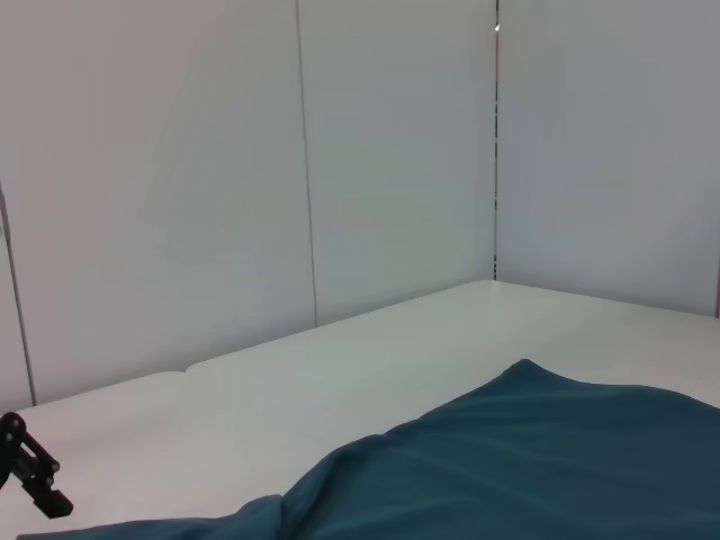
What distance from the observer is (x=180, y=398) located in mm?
734

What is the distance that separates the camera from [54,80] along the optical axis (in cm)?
71.3

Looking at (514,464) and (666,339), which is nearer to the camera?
(514,464)

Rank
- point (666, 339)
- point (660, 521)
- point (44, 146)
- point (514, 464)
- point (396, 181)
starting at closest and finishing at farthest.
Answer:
1. point (660, 521)
2. point (514, 464)
3. point (44, 146)
4. point (666, 339)
5. point (396, 181)

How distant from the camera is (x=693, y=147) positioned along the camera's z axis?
0.90 m

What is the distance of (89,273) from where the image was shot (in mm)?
768

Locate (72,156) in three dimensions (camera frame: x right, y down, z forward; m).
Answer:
(-0.315, -0.124, 0.736)

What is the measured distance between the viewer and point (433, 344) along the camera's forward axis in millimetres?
866

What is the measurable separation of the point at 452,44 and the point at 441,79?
57mm

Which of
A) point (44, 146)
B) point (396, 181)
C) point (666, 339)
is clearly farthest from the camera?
point (396, 181)

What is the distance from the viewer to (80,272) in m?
0.76

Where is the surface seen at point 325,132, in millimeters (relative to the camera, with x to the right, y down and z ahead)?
(-57, -195, 944)

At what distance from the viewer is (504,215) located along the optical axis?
3.864 ft

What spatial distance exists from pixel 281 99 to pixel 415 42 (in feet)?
0.84

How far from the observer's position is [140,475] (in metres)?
0.57

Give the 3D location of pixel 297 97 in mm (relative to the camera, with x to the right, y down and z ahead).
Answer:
(-92, -233, 905)

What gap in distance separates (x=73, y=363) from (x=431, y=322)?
46.2 centimetres

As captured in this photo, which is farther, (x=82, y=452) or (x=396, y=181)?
(x=396, y=181)

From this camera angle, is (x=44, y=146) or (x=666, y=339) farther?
(x=666, y=339)

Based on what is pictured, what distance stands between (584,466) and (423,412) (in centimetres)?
17.0

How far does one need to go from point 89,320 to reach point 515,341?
51.0cm

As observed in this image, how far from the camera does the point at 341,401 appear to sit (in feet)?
2.32

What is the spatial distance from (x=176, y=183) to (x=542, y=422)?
19.52 inches
